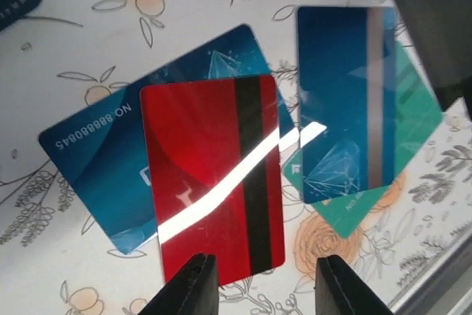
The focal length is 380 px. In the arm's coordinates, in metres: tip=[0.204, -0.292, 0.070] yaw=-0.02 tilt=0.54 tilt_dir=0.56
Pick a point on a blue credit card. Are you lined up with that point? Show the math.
Blue credit card: at (95, 142)
Spot straight below the gripper: (197, 204)
Offset right in the picture ~ -0.036 m
Offset up in the picture ~ 0.027 m
Picture right, in the arm's axes = (cos(yaw), sin(yaw)) = (cos(-0.02), sin(-0.02)) = (1.000, -0.020)
Picture up, in the arm's axes = (-sin(yaw), cos(yaw)) = (0.020, 1.000)
Move = offset right * picture right + offset up * picture up = -0.036 * (1.000, -0.020) + 0.027 * (0.020, 1.000) = (-0.035, 0.028) m
New position = tip + move = (0.204, -0.292) + (-0.035, 0.028) = (0.169, -0.264) m
Length of the move = sqrt((-0.035)**2 + 0.028**2) = 0.045 m
Lined up (within 0.02 m)? 0.045 >= 0.02, so no
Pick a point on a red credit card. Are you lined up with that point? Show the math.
Red credit card: at (209, 118)
Spot straight below the gripper: (197, 204)
Offset right in the picture ~ 0.005 m
Offset up in the picture ~ 0.033 m
Picture right, in the arm's axes = (cos(yaw), sin(yaw)) = (cos(-0.02), sin(-0.02)) = (1.000, -0.020)
Picture up, in the arm's axes = (-sin(yaw), cos(yaw)) = (0.020, 1.000)
Move = offset right * picture right + offset up * picture up = 0.005 * (1.000, -0.020) + 0.033 * (0.020, 1.000) = (0.006, 0.033) m
New position = tip + move = (0.204, -0.292) + (0.006, 0.033) = (0.210, -0.259) m
Length of the move = sqrt(0.006**2 + 0.033**2) = 0.034 m
Lined up (within 0.02 m)? 0.034 >= 0.02, so no
